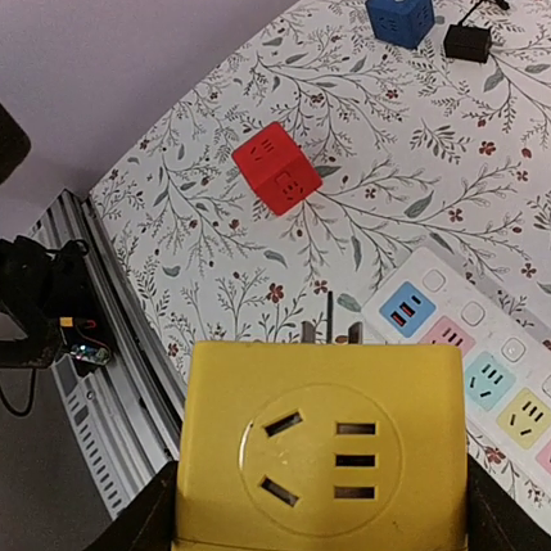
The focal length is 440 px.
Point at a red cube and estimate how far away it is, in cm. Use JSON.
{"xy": [275, 167], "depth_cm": 40.0}
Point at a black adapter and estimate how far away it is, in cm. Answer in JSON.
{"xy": [466, 43], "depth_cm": 42.0}
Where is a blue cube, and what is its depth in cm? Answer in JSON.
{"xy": [401, 7], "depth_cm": 42.7}
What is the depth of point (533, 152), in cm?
37.4
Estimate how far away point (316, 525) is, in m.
0.07
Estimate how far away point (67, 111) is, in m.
0.55
